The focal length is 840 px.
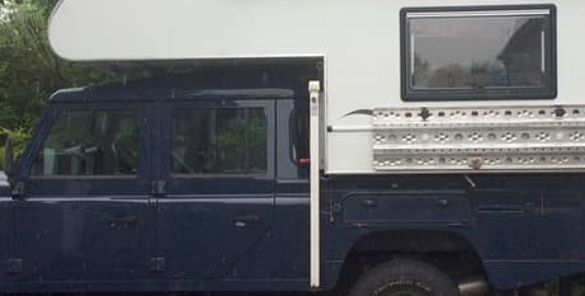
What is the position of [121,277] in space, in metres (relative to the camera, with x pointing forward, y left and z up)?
(6.20, 1.24, -0.94)

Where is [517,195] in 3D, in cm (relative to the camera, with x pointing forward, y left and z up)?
(589, -158, -33)

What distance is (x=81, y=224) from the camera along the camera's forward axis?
620cm

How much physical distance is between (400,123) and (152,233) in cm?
195

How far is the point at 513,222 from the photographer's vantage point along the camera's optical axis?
589 cm

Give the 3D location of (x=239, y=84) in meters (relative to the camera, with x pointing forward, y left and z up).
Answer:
(6.24, 0.39, 0.47)

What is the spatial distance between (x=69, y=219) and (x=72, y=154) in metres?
0.48

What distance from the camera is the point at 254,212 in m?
6.07

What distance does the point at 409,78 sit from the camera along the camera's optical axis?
5874 millimetres

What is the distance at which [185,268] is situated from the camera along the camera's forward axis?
6137 millimetres

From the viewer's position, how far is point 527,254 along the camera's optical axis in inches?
232

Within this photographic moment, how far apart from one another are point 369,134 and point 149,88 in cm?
170

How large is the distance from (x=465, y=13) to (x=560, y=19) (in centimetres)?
66

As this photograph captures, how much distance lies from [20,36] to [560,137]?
302 inches

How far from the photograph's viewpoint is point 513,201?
232 inches

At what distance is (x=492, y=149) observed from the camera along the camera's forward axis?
569 centimetres

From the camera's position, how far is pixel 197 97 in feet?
20.4

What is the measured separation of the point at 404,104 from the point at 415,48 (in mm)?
408
